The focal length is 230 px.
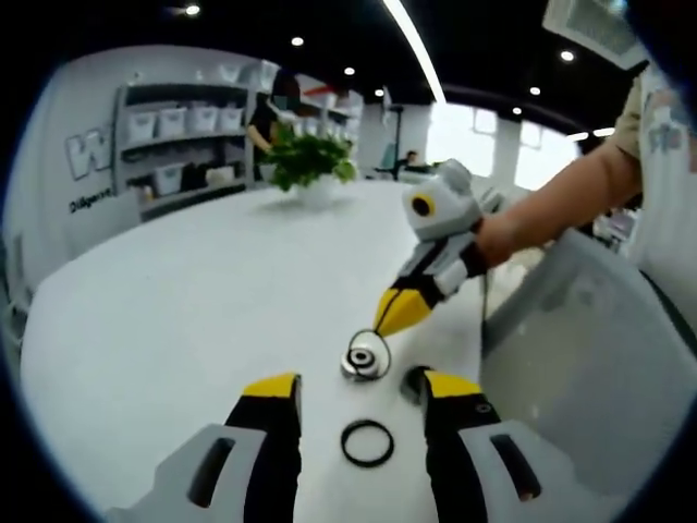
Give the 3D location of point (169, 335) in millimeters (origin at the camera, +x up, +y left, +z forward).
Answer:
(-94, 260, 233)

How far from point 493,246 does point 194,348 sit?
381 mm

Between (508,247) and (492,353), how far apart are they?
0.154 metres

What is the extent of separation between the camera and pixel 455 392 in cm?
7.9

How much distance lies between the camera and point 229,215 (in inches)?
29.22

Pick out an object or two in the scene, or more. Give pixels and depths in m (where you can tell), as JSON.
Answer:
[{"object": "metal wheel", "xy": [365, 361], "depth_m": 0.223}, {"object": "loose rubber ring", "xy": [367, 442]}]

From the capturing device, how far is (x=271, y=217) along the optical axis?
71.9 centimetres

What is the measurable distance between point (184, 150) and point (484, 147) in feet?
17.025

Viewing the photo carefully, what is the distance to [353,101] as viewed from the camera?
373.1 cm

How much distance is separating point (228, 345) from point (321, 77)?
176.19 inches

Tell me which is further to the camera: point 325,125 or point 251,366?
point 325,125

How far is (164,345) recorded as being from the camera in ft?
0.706

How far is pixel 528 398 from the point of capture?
0.168m

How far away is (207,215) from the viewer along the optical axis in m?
0.750

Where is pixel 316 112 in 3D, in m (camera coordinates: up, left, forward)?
(2.439, 0.637, 3.029)

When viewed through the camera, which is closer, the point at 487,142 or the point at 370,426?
the point at 370,426

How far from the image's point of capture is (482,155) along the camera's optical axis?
3937 mm

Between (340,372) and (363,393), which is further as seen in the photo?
(340,372)
